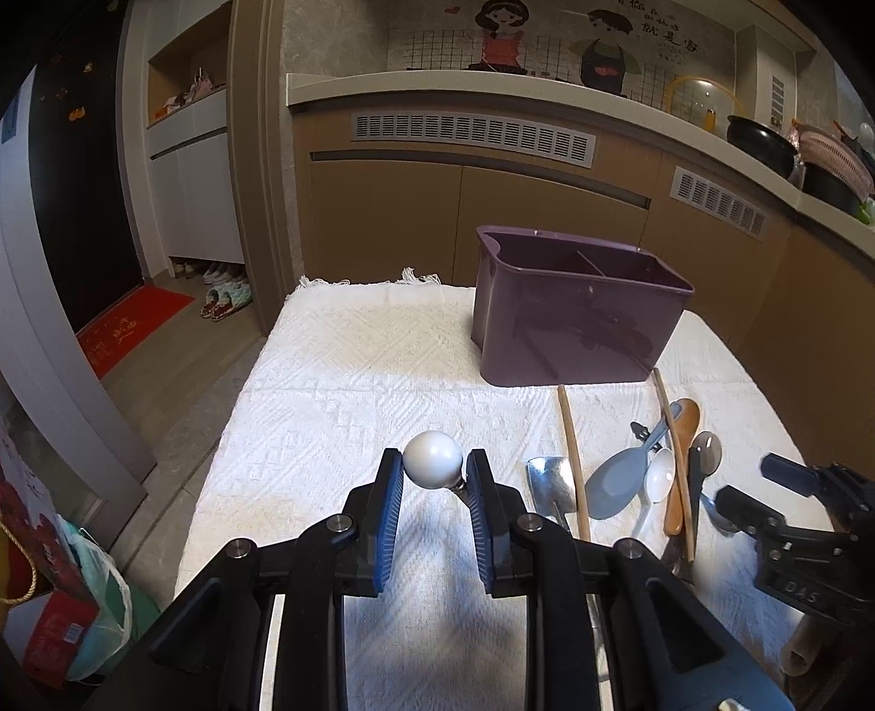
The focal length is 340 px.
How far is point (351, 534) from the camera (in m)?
0.074
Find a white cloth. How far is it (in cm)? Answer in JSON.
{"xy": [339, 378], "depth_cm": 26.9}
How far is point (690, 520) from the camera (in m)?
0.163
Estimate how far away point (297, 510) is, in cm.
18.1
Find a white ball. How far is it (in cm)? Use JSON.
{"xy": [433, 458], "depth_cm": 11.3}
